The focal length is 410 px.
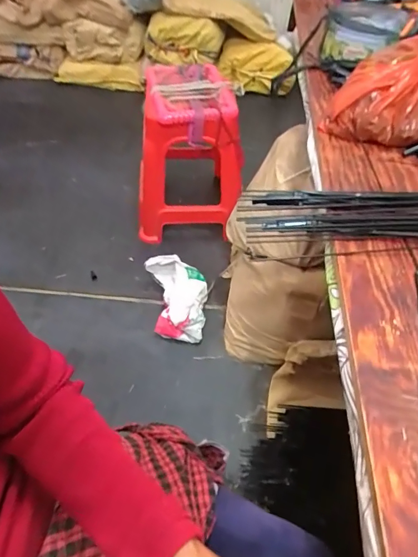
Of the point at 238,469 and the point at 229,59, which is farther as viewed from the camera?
the point at 229,59

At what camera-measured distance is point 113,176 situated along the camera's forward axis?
174.4 centimetres

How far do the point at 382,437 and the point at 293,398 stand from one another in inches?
32.63

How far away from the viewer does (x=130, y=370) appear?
1.213 m

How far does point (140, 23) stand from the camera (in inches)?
86.88

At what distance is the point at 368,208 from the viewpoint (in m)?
0.566

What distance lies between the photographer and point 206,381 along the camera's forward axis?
122.6cm

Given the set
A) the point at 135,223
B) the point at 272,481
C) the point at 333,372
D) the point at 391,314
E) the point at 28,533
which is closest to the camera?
the point at 28,533

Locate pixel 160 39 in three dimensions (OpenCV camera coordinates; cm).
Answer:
(-25.5, -126.5, 217.1)

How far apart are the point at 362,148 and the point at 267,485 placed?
2.481ft

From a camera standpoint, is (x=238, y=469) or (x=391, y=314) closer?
(x=391, y=314)

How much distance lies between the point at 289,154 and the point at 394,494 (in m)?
0.797

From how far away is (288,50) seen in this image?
2.256 meters

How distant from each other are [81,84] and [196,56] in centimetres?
67.0

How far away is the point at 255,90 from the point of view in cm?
231.8

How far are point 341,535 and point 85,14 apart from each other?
2.414 meters

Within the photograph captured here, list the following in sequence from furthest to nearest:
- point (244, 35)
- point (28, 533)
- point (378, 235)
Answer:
point (244, 35), point (378, 235), point (28, 533)

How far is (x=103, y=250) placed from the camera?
1613 mm

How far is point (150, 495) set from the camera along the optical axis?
0.327 m

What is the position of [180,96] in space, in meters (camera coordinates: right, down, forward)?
(-0.093, -0.588, 1.324)

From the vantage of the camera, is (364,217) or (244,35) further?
(244,35)

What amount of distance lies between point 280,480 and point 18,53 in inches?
95.86

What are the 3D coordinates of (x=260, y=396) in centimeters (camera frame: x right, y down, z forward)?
(15.1, 34.3, 119.0)
